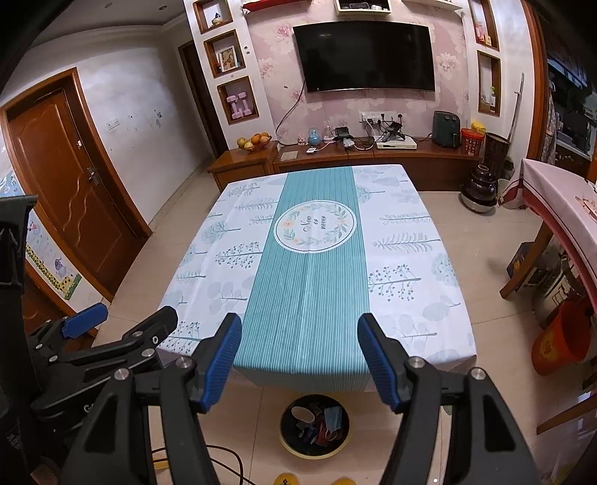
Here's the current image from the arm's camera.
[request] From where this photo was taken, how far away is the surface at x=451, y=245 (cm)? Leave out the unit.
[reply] 123.3
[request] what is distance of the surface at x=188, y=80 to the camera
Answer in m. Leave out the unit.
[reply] 2.282
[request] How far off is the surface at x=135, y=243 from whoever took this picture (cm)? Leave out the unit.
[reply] 196.8
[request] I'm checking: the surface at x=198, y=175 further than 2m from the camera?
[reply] Yep.
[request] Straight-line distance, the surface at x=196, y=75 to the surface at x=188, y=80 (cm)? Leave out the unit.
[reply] 13.2
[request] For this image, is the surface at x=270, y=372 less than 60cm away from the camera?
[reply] Yep.
